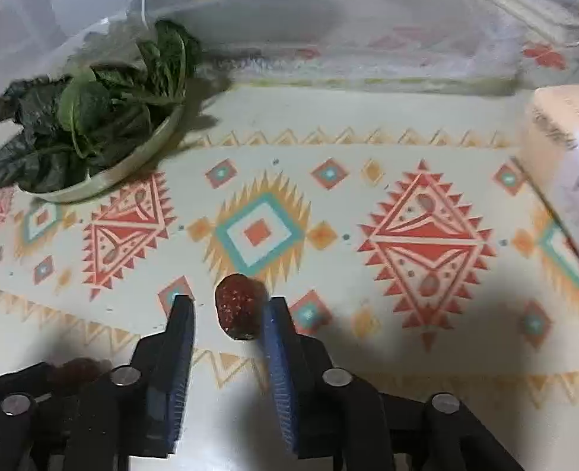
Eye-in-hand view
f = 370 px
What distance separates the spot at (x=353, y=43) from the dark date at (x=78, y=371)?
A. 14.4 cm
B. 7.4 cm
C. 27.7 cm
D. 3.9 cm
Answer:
C
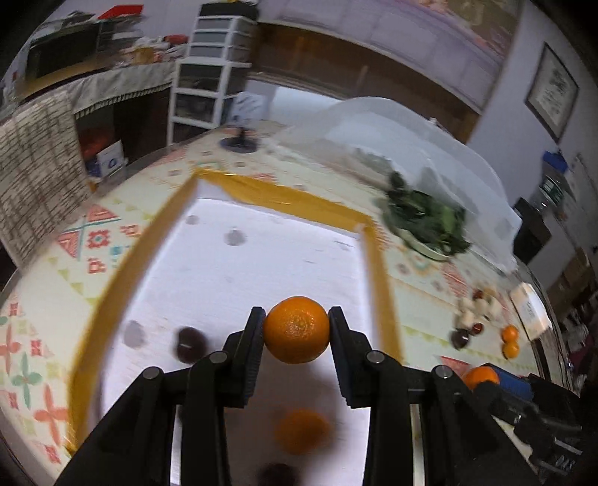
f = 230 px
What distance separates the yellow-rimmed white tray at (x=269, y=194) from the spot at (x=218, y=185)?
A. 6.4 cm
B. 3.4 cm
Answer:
A
